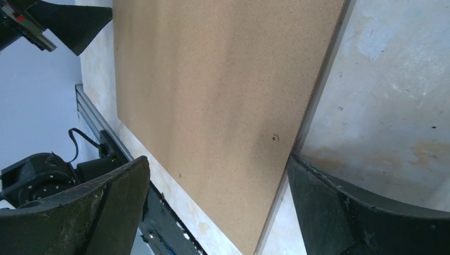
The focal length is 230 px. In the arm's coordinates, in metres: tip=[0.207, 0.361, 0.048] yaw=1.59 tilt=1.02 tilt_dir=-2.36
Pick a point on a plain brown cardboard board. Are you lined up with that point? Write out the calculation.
Plain brown cardboard board: at (219, 59)
Where the gripper would land, going straight down: (253, 150)
Gap right in the picture ≈ -0.035 m
Gap up in the picture ≈ 0.067 m
Picture right, in the arm's axes = (cos(yaw), sin(yaw)) = (cos(1.59), sin(1.59)) = (-0.019, 1.000)
Picture up, in the arm's axes = (-sin(yaw), cos(yaw)) = (-1.000, -0.019)
Move = gap right × picture right + gap up × picture up = -0.035 × (-0.019, 1.000) + 0.067 × (-1.000, -0.019) = (-0.066, -0.036) m
Goal = tip + move = (0.207, 0.361) + (-0.066, -0.036) = (0.141, 0.325) m
Length of the move = √((-0.066)² + (-0.036)²) = 0.075 m
Lined up (within 0.02 m)? 0.075 ≥ 0.02, so no
